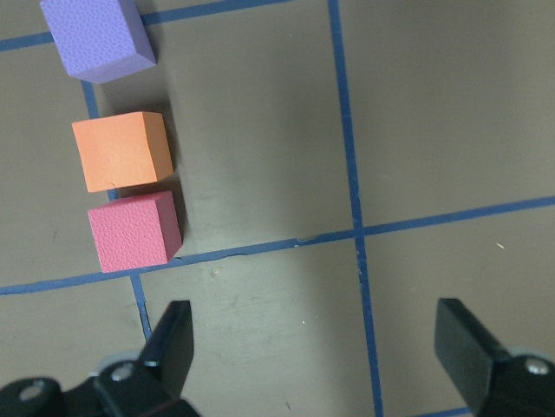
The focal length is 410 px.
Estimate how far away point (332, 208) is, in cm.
41.7
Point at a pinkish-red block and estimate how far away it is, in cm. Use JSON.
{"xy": [135, 229], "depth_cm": 35.7}
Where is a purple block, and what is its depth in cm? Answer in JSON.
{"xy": [102, 45], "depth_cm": 32.0}
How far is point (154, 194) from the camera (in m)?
0.40
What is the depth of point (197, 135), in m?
0.40
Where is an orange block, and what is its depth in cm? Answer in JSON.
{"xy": [124, 151], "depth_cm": 34.6}
